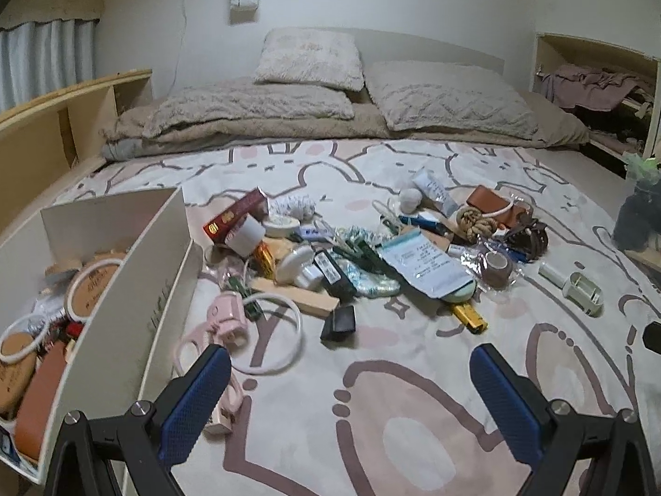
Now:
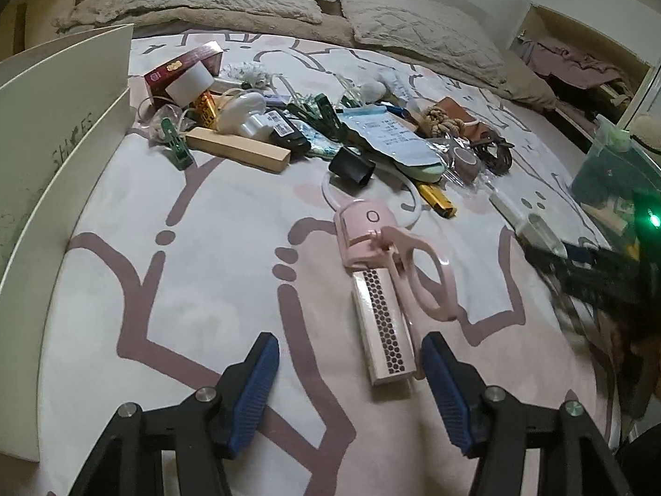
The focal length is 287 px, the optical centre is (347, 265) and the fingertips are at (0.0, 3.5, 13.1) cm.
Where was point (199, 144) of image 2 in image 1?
[264, 296]
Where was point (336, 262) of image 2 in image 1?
[380, 397]
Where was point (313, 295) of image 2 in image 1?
[362, 426]
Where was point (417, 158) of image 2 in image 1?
[449, 284]
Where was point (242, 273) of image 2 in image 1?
[309, 411]
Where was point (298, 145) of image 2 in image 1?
[346, 292]
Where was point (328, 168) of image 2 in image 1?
[372, 310]
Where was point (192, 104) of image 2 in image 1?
[251, 254]
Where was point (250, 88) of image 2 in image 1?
[298, 224]
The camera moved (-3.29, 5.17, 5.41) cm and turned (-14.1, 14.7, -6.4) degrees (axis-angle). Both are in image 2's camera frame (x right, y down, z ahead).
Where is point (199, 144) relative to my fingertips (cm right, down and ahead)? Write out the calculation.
Match in image 1: (264, 296)
Lens distortion: too large to triangulate
Depth ≈ 20.5 cm
Right of the camera ≈ -12.6 cm
Down from the camera ≈ -10.2 cm
Offset = (right, down, depth) − fingertips = (-12.6, -10.2, 20.5) − (0.0, 3.5, 13.1) = (-12.6, -13.7, 7.4) cm
Is that point where the fingertips would close? no
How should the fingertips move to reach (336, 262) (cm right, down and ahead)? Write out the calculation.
Match in image 1: (380, 397)
Lens distortion: too large to triangulate
Depth ≈ 17.2 cm
Right of the camera = (x − centre x) × depth / focal length = (336 − 347) × 17.2 / 287 = -0.7 cm
Down from the camera = (y − centre y) × depth / focal length = (262 − 265) × 17.2 / 287 = -0.2 cm
Offset = (right, down, depth) − fingertips = (-0.7, -0.2, 17.2) − (0.0, 3.5, 13.1) = (-0.7, -3.7, 4.1) cm
Is that point where the fingertips would close? no
